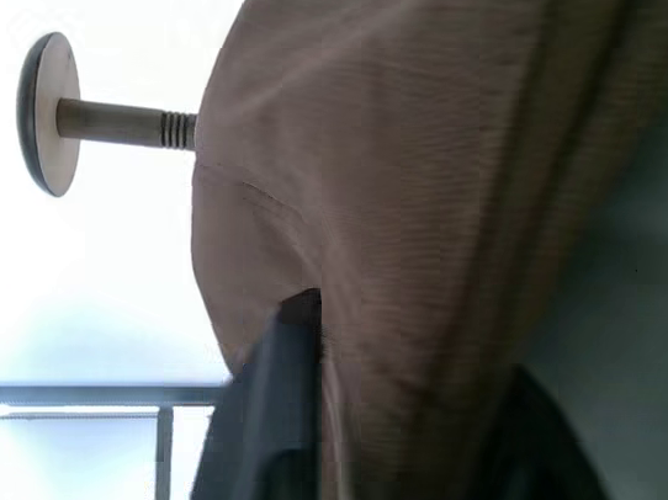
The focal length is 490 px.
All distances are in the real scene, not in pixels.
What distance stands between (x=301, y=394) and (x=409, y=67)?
0.047 meters

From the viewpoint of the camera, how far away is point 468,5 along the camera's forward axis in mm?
63

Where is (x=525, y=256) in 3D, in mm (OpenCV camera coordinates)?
(24, 1, 62)

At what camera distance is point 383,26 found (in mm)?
75

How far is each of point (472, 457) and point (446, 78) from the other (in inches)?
2.01

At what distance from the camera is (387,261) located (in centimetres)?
6.7

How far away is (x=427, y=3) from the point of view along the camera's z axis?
68 millimetres

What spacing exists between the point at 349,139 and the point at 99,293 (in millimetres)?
845

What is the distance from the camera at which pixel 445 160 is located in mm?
63

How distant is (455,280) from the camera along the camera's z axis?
0.062m

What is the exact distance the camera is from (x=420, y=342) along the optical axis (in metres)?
0.064

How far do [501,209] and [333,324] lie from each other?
0.030 metres

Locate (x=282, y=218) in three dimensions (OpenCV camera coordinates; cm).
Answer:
(-1.2, -0.7, 11.1)

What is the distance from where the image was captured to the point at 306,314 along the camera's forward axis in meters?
0.076

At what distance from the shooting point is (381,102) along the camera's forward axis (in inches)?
2.82

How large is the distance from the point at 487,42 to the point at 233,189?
85 mm

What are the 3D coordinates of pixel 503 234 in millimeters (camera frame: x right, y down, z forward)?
(21, -2, 61)

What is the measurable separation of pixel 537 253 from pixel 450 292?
1.2 centimetres
